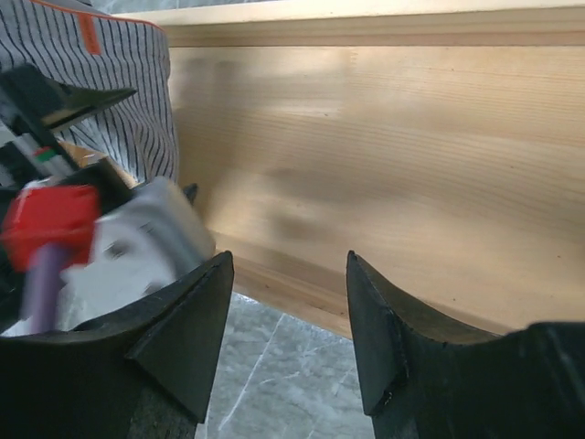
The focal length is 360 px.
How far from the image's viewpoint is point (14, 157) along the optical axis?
0.15m

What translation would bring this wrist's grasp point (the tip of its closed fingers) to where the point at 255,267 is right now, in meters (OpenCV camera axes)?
(-0.036, 0.029, 0.191)

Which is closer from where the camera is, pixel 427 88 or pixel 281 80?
pixel 427 88

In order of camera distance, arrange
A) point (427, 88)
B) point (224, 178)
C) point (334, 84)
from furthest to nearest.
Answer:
point (224, 178) → point (334, 84) → point (427, 88)

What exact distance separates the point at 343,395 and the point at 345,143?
0.21 m

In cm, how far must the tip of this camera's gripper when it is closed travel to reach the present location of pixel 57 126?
14.2

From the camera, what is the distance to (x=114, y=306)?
131mm

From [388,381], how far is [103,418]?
55 mm

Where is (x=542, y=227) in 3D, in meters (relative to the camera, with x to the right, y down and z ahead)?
(0.158, 0.006, 0.231)

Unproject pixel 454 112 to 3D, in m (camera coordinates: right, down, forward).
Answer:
(0.112, -0.076, 0.258)

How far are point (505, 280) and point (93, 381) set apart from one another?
25.2cm

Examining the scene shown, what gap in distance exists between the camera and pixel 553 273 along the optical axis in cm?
22.7

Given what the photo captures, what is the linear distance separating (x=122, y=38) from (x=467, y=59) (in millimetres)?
263

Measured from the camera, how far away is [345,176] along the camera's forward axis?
0.980ft

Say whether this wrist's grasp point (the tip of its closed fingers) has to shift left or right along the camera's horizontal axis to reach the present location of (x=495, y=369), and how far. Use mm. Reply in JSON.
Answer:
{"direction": "right", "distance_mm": 28}

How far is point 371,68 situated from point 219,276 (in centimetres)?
23.1

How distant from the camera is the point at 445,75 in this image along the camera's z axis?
10.30 inches

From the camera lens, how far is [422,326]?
0.08 metres

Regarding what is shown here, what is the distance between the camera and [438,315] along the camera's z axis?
8.6 centimetres

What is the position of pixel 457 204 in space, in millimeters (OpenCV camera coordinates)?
(113, -9, 256)

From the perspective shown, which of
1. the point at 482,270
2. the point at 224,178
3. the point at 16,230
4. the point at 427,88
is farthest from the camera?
the point at 224,178

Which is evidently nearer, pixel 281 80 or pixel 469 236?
pixel 469 236

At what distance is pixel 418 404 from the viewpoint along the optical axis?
6.2 centimetres

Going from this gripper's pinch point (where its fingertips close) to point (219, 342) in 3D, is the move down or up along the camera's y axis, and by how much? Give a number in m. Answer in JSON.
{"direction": "down", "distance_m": 0.028}

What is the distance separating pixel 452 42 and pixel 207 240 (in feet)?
0.74

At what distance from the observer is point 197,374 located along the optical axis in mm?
105

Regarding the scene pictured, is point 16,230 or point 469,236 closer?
point 16,230
